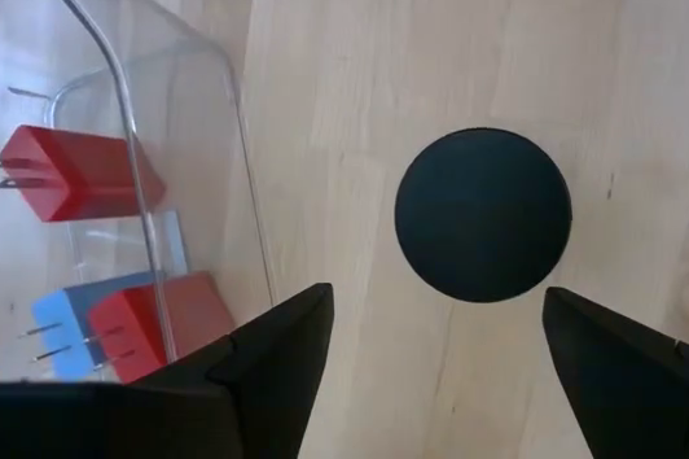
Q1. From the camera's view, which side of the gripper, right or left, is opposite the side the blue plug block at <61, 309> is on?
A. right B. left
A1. A.

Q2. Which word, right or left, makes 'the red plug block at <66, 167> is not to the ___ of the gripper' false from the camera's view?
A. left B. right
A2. A.

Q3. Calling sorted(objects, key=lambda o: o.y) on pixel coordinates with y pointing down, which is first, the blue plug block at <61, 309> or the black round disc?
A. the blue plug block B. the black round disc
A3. B.

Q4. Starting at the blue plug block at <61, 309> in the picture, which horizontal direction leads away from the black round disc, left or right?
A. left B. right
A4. A.

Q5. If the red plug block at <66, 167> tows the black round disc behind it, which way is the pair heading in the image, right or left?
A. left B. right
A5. A.

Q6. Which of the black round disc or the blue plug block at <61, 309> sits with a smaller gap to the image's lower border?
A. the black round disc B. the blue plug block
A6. B.

